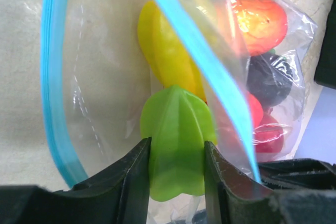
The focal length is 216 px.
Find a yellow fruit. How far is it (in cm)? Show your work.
Pixel: (168, 53)
Edge pixels: (150, 68), (184, 47)
Size in pixels = √((184 − 150)² + (68 − 47)²) = 40 px
Real size ≈ 2.9 cm
Depth = focal length × real size / size in pixels = 216 × 2.9 / 40 = 15.7 cm
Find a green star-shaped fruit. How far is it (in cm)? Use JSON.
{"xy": [178, 138], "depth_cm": 13.1}
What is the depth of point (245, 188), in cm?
7.1
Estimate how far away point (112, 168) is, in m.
0.092
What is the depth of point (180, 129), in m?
0.131
